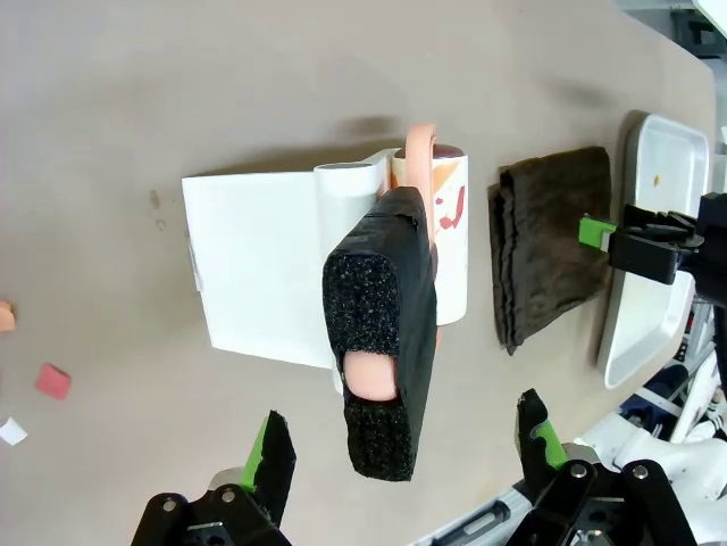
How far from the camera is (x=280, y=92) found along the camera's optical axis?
214mm

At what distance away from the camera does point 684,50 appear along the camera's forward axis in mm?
426

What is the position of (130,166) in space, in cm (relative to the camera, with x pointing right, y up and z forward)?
(-12.3, 5.9, 18.8)

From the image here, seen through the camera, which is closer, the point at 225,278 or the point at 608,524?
the point at 608,524

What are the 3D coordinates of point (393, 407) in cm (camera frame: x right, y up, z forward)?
(0.9, -3.7, 11.5)

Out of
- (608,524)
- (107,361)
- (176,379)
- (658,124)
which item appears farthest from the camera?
(658,124)

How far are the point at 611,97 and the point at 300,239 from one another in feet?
1.25

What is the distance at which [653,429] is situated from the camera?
177.5 cm

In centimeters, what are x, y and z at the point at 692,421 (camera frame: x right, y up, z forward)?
(173.8, -75.1, 158.6)

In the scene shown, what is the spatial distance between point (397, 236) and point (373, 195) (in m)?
0.05

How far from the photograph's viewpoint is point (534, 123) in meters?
0.31

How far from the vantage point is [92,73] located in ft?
0.53

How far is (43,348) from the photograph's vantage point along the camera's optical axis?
18.8 cm

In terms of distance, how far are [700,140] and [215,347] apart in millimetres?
702

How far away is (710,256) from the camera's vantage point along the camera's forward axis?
0.777 feet

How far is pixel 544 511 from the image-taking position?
73 millimetres

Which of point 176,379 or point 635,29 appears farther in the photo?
point 635,29

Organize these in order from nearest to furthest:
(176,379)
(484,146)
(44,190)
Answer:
(44,190) → (176,379) → (484,146)

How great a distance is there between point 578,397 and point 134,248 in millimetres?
542

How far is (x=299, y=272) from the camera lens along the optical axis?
0.19 m

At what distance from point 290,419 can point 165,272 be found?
5.46 inches

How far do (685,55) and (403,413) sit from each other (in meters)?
0.70
